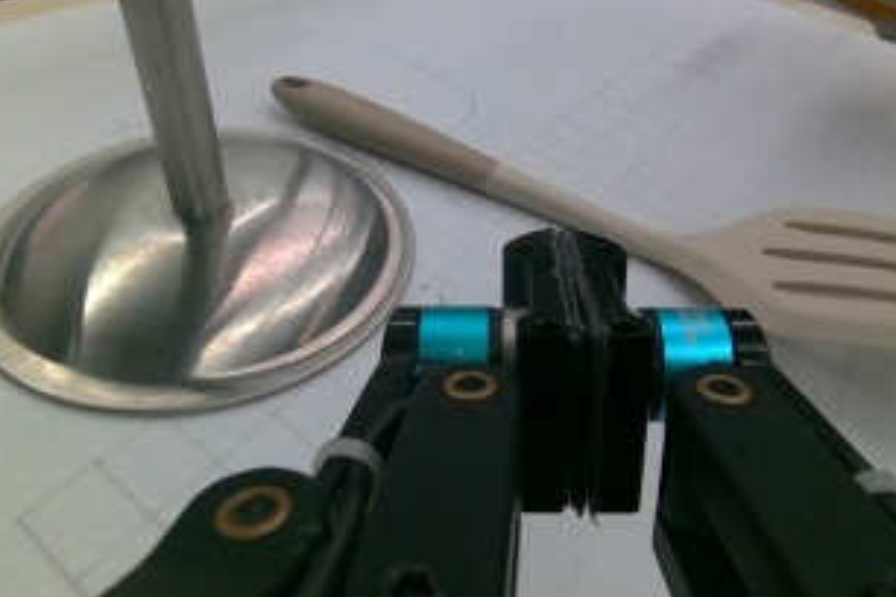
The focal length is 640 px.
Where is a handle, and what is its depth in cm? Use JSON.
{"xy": [323, 103], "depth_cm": 28.8}
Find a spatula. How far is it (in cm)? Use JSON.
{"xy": [844, 276], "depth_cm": 22.6}
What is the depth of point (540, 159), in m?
0.31
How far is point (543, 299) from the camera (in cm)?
7.8
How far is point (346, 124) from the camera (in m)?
0.28
